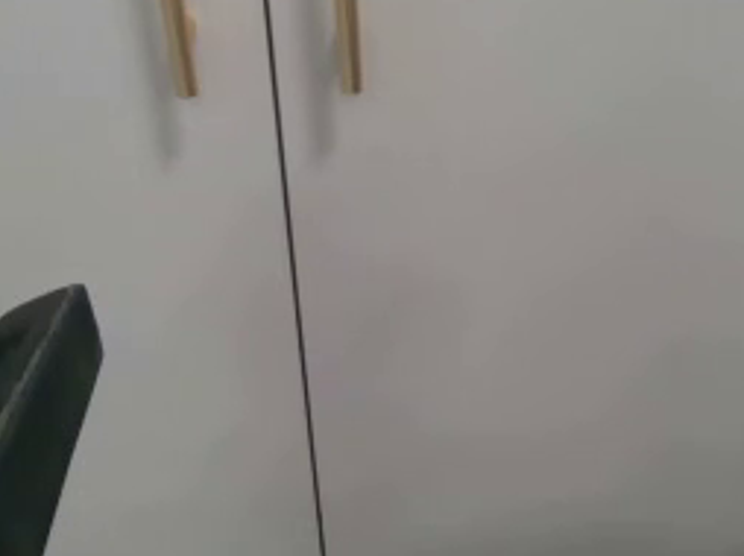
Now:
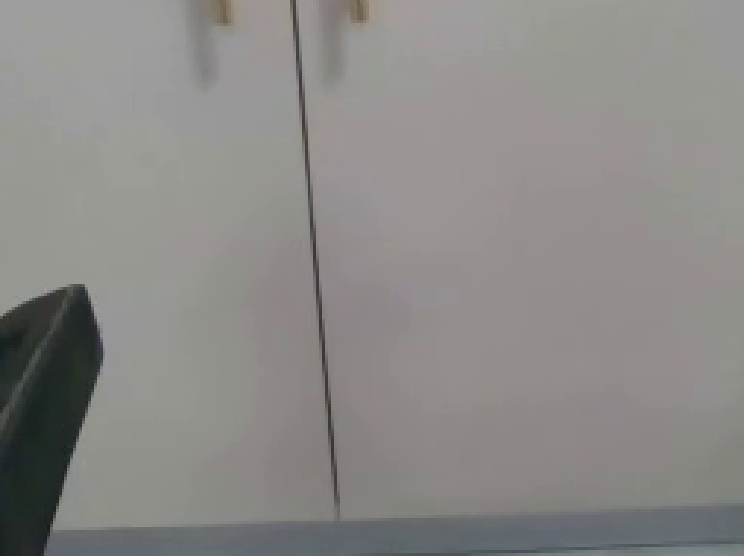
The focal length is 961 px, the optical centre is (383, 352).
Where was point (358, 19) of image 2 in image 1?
[350, 91]
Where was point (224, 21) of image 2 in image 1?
[188, 93]
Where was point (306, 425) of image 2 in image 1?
[293, 531]
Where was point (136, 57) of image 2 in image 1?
[84, 131]
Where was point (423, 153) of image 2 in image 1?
[428, 239]
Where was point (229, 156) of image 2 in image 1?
[199, 243]
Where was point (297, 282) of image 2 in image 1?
[281, 380]
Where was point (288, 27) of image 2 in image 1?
[266, 97]
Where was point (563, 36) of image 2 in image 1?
[597, 106]
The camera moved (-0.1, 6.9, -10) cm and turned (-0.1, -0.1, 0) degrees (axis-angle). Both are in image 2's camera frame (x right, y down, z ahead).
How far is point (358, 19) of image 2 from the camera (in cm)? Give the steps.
In image 1: (350, 91)
Lens distortion: small
Corrected for the turn = (350, 91) rotated by (0.1, 0.1, 0) degrees = (352, 89)
Parallax in y = 89 - 19 = 70 px
Pixels from centre = 89 - 352 = -263 px
Depth = (focal length × move down - pixels from centre × move ahead) / parallax = (961 × 6.9 - (-263) × (-10)) / 70 = (6630.9 - 2630) / 70 = 4000.9 / 70 = 57.2 cm
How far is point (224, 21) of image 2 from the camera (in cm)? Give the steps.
In image 1: (188, 93)
Lens distortion: small
Corrected for the turn = (188, 93) rotated by (0.1, 0.1, 0) degrees = (190, 91)
Parallax in y = 91 - 21 = 70 px
Pixels from centre = 91 - 352 = -261 px
Depth = (focal length × move down - pixels from centre × move ahead) / parallax = (961 × 6.9 - (-261) × (-10)) / 70 = (6630.9 - 2610) / 70 = 4020.9 / 70 = 57.4 cm
